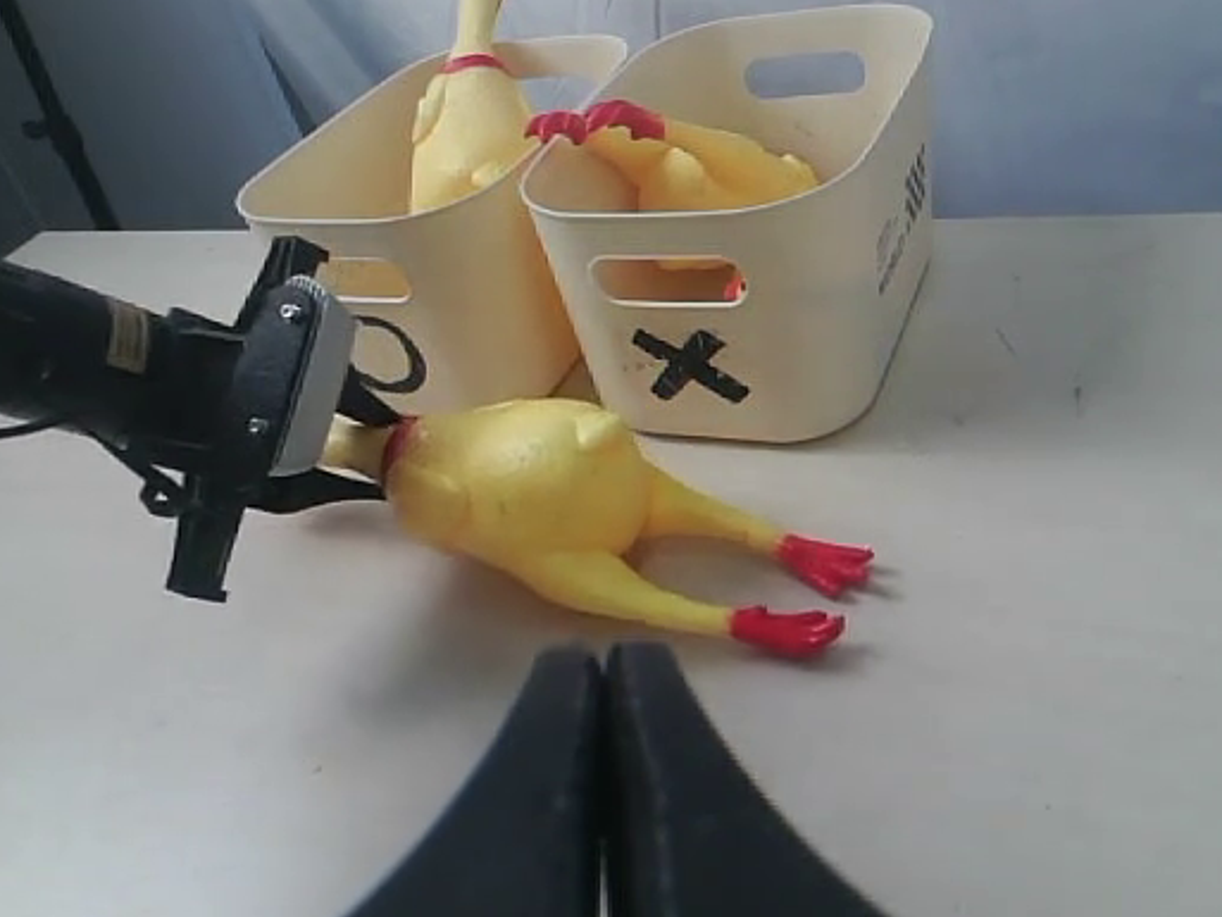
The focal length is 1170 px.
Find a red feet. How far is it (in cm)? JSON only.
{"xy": [832, 568], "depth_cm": 50.6}
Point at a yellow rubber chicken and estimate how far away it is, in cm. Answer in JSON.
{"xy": [541, 489], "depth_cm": 50.7}
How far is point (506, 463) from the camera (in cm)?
51.2
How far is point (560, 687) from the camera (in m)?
0.10
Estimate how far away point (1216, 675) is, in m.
0.44
